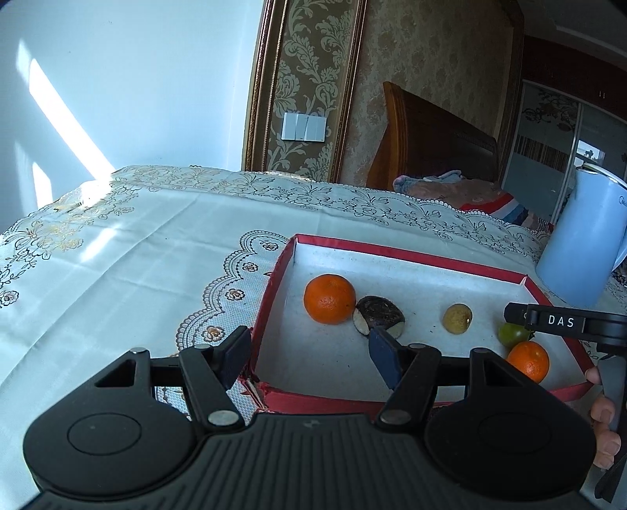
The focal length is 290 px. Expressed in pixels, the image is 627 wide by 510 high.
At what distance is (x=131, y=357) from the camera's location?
0.083 meters

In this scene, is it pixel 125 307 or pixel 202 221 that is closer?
pixel 125 307

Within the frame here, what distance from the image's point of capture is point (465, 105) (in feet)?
5.270

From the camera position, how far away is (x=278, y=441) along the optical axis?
0.052m

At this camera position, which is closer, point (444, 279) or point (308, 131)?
point (444, 279)

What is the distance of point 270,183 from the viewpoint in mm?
576

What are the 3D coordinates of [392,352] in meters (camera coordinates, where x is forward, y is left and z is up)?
(0.104, -0.031, -0.035)

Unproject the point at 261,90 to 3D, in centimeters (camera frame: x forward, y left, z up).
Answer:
(73.2, 13.9, 49.3)

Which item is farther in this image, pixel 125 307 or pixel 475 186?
pixel 475 186

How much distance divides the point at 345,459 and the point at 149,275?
0.271m

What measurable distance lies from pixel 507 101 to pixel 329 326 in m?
3.022

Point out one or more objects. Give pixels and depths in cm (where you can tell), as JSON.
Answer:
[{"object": "small tan fruit", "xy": [457, 319], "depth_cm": 24.0}, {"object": "orange", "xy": [330, 299], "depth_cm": 22.8}, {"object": "green tomato", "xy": [512, 334], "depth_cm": 22.8}, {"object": "light blue kettle", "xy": [580, 239]}, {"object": "dark brown fruit", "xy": [379, 316], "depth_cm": 22.6}, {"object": "lace tablecloth", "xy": [137, 251]}]

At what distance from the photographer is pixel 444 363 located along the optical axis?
3.49 inches

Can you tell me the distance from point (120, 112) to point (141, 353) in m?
0.804

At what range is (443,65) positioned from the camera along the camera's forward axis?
4.171 feet

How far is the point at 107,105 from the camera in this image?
55.7 cm

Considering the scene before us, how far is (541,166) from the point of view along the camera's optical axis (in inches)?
100.02

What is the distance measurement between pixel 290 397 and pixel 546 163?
3858 millimetres
